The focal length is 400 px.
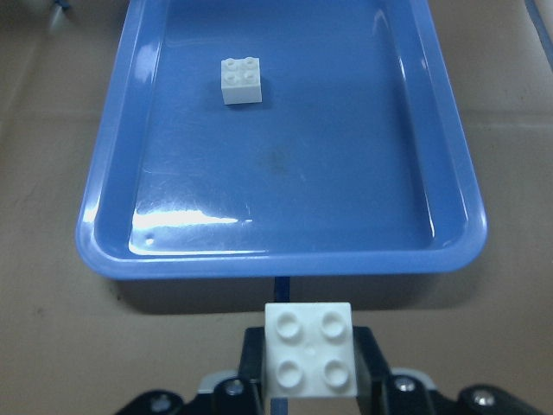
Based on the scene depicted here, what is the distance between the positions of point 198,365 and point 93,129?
0.215 metres

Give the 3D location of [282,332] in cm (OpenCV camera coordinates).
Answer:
(0.0, 4.6, 14.4)

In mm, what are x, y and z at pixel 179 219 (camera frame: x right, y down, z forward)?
(-75, 11, 293)

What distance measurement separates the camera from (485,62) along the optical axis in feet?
1.176

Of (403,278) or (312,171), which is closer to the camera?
(403,278)

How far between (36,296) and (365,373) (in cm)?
24.0

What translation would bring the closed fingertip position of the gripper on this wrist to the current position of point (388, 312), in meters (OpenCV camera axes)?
(0.058, 0.009, 0.098)

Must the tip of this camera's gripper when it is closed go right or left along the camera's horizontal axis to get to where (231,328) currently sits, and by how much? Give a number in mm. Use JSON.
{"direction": "left", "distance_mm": 43}

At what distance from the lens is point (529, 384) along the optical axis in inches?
9.24

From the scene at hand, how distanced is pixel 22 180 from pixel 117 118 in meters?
0.093

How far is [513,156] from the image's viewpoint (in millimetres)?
310

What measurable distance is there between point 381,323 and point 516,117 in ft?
0.691

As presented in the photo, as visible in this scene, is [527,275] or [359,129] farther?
[359,129]

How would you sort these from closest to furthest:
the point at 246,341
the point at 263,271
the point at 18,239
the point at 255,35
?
1. the point at 246,341
2. the point at 263,271
3. the point at 18,239
4. the point at 255,35

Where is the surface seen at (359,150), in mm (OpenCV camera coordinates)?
(62, -43, 316)

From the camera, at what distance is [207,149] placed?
1.057 feet

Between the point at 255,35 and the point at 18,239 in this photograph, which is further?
the point at 255,35

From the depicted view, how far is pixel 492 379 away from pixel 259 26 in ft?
1.143

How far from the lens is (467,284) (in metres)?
0.264

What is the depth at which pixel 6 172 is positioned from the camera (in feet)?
1.051

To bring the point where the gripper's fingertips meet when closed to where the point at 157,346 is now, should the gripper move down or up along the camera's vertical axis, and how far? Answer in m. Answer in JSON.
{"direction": "down", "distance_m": 0.029}

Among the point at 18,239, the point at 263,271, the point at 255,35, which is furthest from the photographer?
the point at 255,35

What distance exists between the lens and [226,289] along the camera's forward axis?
0.880 ft

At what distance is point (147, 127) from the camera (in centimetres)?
33.5

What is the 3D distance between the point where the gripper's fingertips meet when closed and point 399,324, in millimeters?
115

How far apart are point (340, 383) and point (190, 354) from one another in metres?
0.141

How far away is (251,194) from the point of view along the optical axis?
0.301 meters
